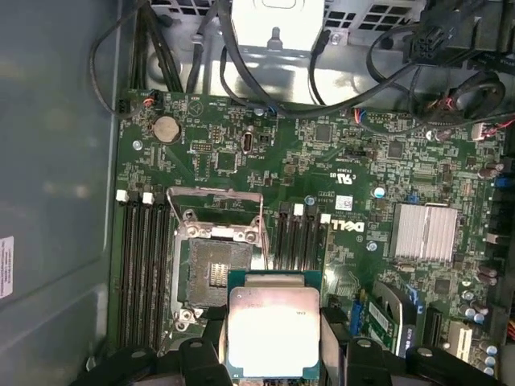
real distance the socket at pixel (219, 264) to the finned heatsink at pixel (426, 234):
16.5 centimetres
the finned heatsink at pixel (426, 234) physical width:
4.7 centimetres
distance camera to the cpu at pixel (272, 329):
14.3 centimetres
